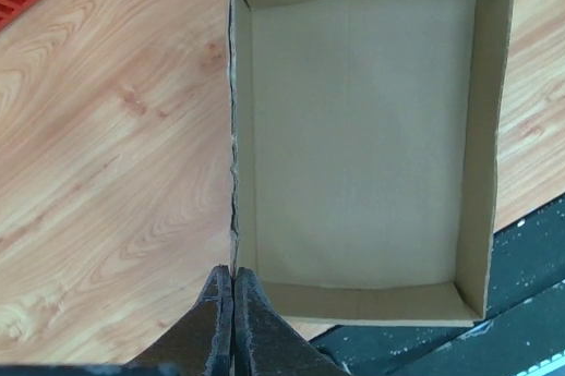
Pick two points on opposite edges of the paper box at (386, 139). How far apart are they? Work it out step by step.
Real size ≈ 20.1 cm
Edge pixels: (235, 138), (495, 141)
Apparent size = sqrt((495 - 235)^2 + (141 - 138)^2) = 260 px
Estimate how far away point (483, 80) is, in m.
0.357
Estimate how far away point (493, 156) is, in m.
0.348
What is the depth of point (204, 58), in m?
0.434
